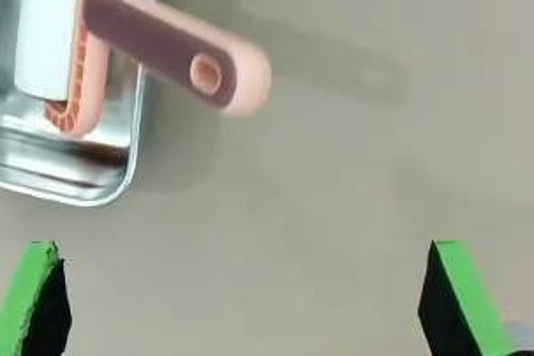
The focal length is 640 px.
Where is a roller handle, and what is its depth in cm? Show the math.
Location: (215, 66)
Opposite edges: (160, 76), (190, 16)
Size in pixels = √((190 - 160)² + (76 - 16)²) = 67 px
Real size ≈ 2.4 cm
Distance from the camera = focal length × real size / size in pixels = 640 × 2.4 / 67 = 22.9 cm
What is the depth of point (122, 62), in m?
0.318
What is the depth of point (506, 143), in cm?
32.1
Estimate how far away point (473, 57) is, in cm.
31.3
